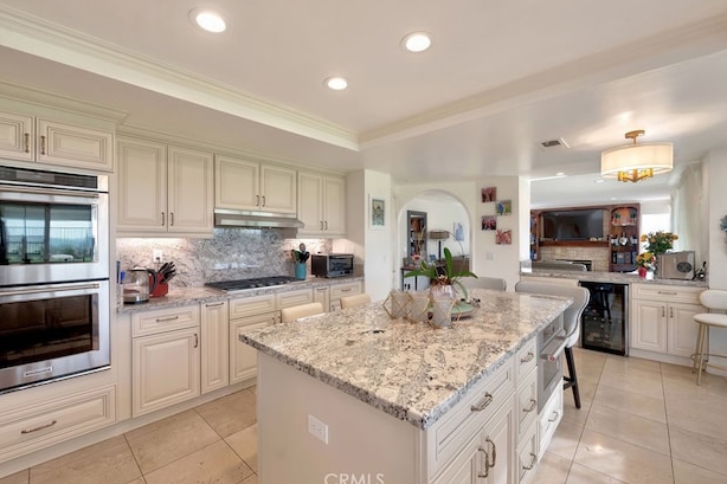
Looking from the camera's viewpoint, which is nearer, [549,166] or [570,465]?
[570,465]

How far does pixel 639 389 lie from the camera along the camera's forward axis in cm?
284

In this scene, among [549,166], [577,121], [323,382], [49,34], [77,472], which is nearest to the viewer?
[323,382]

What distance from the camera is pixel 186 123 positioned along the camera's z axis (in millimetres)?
2411

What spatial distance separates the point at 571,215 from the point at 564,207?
0.34m

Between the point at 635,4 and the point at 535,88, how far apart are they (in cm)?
63

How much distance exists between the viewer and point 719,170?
312 centimetres

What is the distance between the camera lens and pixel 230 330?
2783 mm

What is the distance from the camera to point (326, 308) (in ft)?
11.5

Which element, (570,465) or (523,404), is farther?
(570,465)

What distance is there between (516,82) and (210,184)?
8.61 ft

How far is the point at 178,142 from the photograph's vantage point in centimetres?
274

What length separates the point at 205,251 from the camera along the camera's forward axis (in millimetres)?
3174

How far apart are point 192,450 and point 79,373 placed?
0.87 m

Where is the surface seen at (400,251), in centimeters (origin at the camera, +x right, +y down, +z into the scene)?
(79, 20, 670)

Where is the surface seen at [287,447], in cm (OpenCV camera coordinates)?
(-32, 87, 136)

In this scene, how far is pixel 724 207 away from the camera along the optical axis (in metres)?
3.10

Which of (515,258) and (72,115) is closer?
(72,115)

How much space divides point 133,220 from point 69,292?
715 millimetres

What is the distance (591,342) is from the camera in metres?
3.90

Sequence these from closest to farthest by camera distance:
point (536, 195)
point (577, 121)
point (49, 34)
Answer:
point (49, 34) → point (577, 121) → point (536, 195)

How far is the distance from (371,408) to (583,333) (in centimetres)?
403

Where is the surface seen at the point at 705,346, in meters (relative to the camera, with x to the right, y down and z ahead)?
(3.42, 1.04, 3.15)
